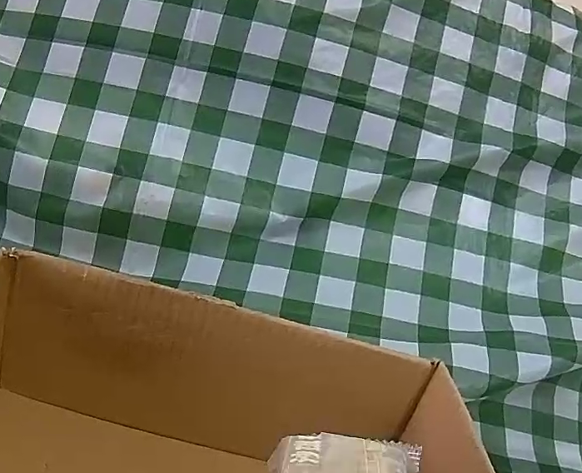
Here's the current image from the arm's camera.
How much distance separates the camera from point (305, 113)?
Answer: I'd say 0.592 m.
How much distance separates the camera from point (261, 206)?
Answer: I'd say 0.584 m.
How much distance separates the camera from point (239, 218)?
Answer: I'd say 0.579 m.
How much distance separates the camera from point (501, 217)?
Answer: I'd say 0.612 m.
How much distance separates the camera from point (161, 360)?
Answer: I'd say 0.367 m.
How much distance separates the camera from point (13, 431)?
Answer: I'd say 0.345 m.
